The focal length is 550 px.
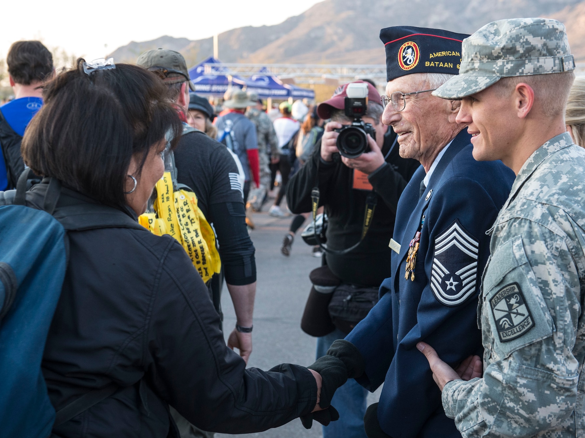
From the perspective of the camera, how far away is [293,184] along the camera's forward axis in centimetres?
300

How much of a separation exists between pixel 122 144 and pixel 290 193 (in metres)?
1.77

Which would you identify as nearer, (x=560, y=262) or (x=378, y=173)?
(x=560, y=262)

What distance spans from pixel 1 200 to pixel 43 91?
0.30 metres

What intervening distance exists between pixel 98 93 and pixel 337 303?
5.49ft

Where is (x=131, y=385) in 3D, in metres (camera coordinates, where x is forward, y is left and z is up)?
(1.29, 0.38, -0.39)

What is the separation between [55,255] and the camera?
1.16 metres

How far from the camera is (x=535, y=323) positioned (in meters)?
1.12

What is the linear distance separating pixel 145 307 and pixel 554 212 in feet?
2.97

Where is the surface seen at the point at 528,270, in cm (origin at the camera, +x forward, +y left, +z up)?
(114, -49, -11)

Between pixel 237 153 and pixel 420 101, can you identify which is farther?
pixel 237 153

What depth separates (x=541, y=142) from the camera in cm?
128

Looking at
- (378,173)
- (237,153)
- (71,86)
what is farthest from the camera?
(237,153)

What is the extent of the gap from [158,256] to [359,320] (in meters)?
1.51

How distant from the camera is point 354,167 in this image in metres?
2.53

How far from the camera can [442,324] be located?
4.90ft

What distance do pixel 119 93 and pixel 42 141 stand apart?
21 centimetres

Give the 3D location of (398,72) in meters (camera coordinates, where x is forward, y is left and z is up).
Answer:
(1.92, -0.37, 0.51)

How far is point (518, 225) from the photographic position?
1191mm

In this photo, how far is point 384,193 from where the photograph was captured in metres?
2.48

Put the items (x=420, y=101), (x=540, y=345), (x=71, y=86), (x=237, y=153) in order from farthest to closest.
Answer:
(x=237, y=153) → (x=420, y=101) → (x=71, y=86) → (x=540, y=345)

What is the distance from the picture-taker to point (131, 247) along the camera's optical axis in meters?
1.25

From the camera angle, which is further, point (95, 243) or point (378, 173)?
point (378, 173)
